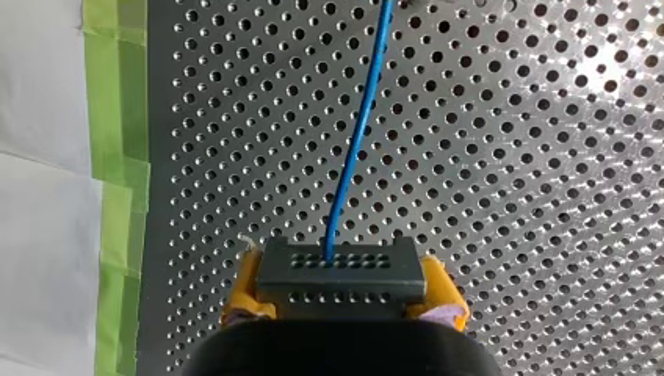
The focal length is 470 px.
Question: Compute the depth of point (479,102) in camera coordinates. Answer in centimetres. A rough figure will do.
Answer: It's 34 centimetres away.

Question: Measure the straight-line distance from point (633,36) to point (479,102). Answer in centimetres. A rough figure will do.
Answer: About 10 centimetres.

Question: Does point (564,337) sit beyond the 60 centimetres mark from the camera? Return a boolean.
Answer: false

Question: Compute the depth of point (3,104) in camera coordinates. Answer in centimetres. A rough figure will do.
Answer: Maybe 39 centimetres.

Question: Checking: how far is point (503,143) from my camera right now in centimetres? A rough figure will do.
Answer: Close to 35 centimetres.

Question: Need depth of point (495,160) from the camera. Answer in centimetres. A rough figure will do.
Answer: Around 35 centimetres.

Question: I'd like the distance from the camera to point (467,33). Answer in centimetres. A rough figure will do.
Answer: It's roughly 33 centimetres from the lens.

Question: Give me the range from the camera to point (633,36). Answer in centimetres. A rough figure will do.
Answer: Roughly 31 centimetres.

